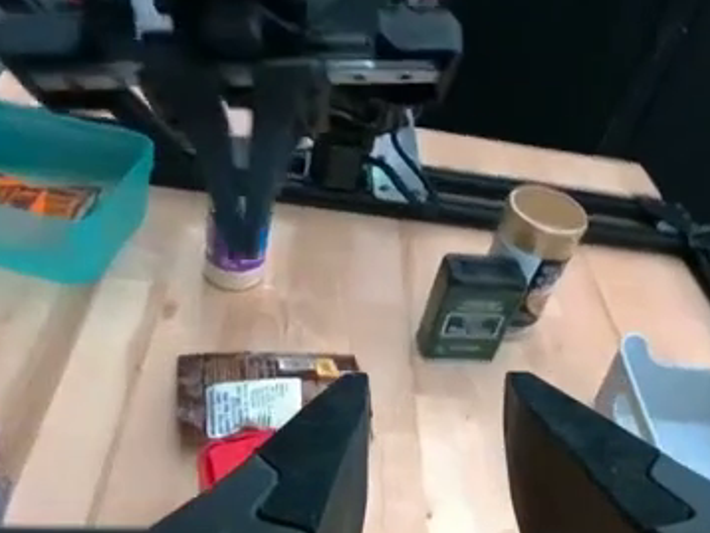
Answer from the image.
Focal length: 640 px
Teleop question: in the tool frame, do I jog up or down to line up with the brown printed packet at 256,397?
down

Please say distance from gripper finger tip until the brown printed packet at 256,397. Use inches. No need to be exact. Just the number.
12

